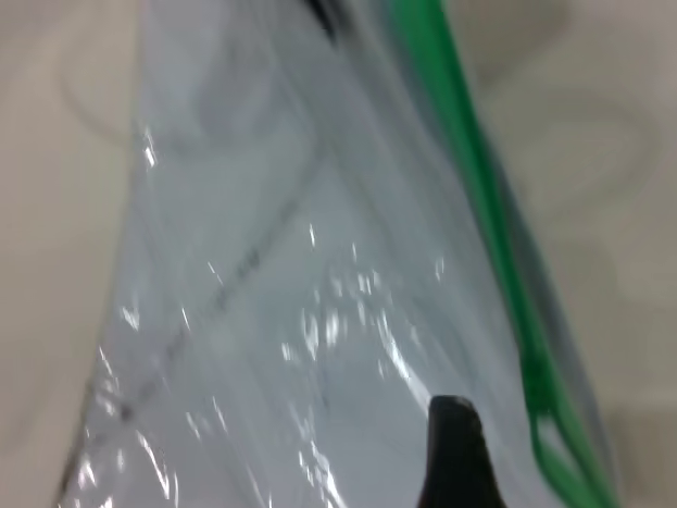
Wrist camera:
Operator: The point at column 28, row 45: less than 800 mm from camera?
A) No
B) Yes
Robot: B
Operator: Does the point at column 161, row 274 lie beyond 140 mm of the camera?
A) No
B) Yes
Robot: B
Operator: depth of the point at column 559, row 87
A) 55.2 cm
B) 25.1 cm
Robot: B
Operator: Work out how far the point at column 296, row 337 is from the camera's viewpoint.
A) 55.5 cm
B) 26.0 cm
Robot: B
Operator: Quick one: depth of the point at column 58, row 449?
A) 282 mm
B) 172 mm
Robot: A
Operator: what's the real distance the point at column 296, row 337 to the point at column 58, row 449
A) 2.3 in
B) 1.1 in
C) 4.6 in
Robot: C
